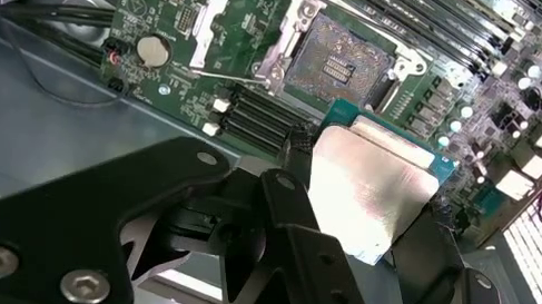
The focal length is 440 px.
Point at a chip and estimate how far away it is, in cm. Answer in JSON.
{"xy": [336, 64], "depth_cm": 29.4}
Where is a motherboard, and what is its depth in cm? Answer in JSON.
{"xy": [465, 49], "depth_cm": 28.8}
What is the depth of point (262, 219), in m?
0.100
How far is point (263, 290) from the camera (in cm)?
8.9
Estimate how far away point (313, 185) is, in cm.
14.7
